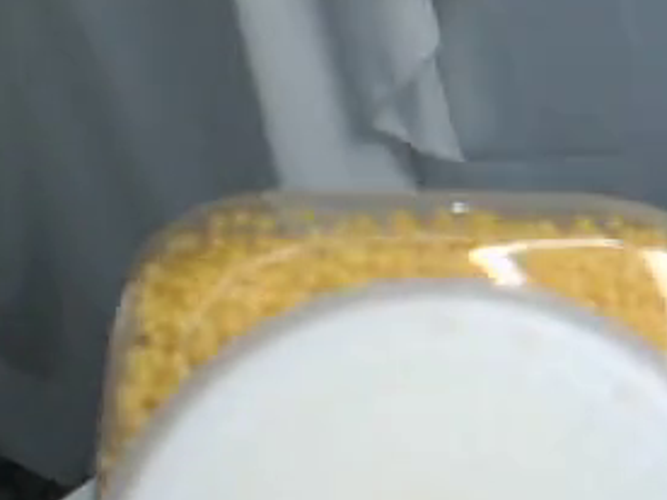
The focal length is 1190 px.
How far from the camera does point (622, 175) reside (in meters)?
1.15

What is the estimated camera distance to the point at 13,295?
226.6 cm

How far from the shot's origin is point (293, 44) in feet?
4.18

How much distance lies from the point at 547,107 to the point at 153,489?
113.4cm

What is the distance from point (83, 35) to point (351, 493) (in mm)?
1678

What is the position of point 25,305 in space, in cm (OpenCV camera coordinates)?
(-57.0, 10.5, 225.5)

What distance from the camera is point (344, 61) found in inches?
50.62

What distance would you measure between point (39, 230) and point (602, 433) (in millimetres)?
2059

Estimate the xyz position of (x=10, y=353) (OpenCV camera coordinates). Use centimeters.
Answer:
(-63.7, 20.8, 240.7)

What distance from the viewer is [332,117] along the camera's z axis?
1.31 m

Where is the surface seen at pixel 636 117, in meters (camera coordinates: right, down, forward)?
(0.283, -0.124, 1.104)

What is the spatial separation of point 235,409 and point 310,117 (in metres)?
1.24

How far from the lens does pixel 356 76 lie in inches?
50.46

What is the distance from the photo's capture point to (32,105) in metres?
1.88

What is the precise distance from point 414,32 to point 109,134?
678mm

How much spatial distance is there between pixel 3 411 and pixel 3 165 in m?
0.74

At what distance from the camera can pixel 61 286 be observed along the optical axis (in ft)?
6.92

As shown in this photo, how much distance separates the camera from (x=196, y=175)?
1.65 meters
